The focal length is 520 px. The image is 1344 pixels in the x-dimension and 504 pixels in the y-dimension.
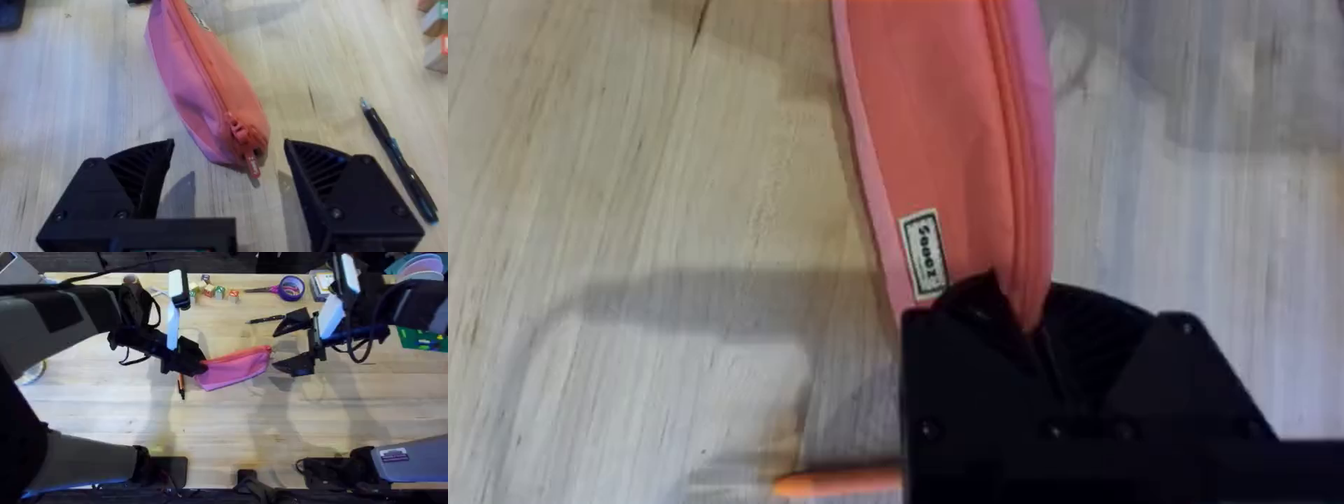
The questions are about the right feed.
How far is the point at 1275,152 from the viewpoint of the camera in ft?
1.074

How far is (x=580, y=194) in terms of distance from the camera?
0.241 metres

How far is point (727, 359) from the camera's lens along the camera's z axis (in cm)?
24.2

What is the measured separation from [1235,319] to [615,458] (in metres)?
0.329

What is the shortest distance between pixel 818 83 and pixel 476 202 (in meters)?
0.166

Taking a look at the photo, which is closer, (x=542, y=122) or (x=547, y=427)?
(x=547, y=427)

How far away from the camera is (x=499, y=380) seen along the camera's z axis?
22.2 cm

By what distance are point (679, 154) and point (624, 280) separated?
6.5 centimetres

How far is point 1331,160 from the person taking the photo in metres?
0.336

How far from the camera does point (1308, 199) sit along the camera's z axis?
326mm

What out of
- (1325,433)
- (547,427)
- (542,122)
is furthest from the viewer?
(1325,433)

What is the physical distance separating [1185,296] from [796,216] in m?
0.220

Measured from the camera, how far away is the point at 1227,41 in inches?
13.21

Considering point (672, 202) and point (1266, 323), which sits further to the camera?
point (1266, 323)

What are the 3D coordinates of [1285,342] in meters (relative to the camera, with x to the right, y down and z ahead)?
(0.226, 0.052, 0.305)

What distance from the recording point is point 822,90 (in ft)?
0.900

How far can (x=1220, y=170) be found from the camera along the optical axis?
1.038ft

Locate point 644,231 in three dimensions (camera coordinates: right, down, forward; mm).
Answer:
(-118, -10, 244)

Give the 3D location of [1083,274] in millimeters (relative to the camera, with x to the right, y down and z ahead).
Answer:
(102, 13, 285)

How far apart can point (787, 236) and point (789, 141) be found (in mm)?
49

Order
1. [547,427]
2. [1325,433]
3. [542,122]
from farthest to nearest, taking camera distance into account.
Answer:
[1325,433], [542,122], [547,427]

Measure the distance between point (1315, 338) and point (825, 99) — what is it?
0.314 metres

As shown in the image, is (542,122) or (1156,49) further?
(1156,49)
